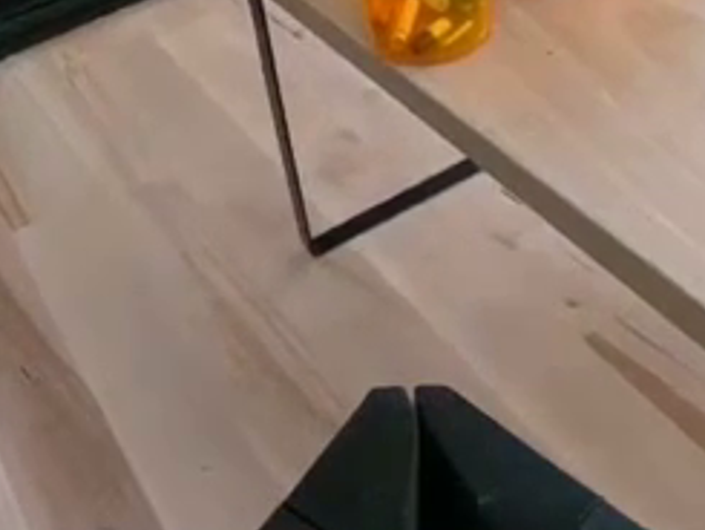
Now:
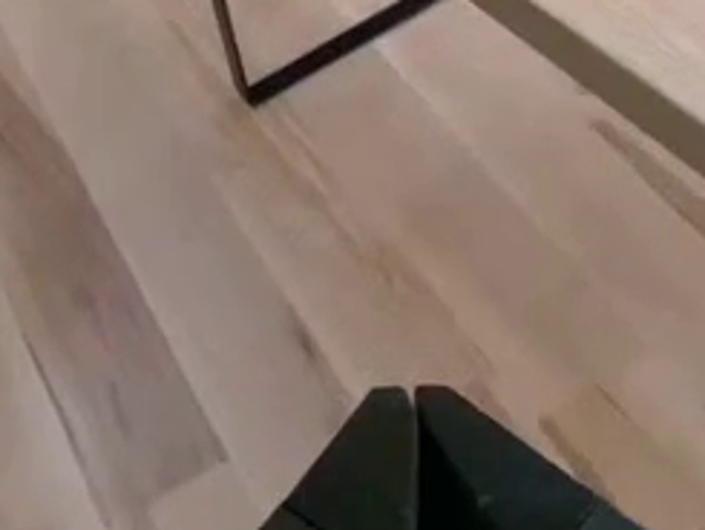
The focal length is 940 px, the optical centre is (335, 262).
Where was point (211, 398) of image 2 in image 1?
out of view
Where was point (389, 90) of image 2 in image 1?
[391, 313]
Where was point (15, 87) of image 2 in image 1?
[37, 322]
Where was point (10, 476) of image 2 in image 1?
out of view
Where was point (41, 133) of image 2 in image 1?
[62, 367]
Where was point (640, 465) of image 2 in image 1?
out of view
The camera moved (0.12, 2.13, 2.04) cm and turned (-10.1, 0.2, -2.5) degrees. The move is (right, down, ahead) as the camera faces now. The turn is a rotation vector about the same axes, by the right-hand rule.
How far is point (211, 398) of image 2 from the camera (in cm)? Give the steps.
Same point in image 1: out of view, so can't triangulate
Depth: about 30.7 cm
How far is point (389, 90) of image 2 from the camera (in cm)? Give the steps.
Same point in image 1: (391, 313)
Lens distortion: small
Corrected for the turn = (391, 313) rotated by (10.1, -0.2, 2.5) degrees = (389, 149)
Shift in y = 149 - 90 = 59 px
Pixels from centre = 149 - 262 = -113 px
Depth = (focal length * move down - pixels from centre * move ahead) / shift = (940 * 2.13 - (-113) * 2.04) / 59 = (2002.2 - (-230.52)) / 59 = 2232.72 / 59 = 37.8 cm
